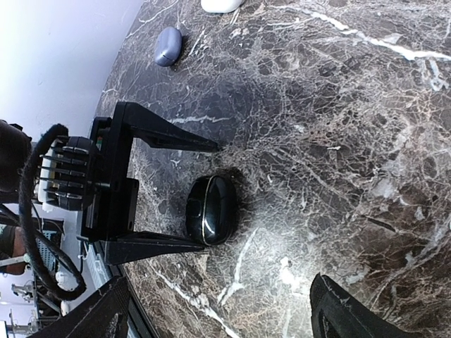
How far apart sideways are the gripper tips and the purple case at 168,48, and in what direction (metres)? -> left: 0.07 metres
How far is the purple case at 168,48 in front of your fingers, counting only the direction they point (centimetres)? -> 26 centimetres
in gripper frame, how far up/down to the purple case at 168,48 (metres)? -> up: 0.11 metres
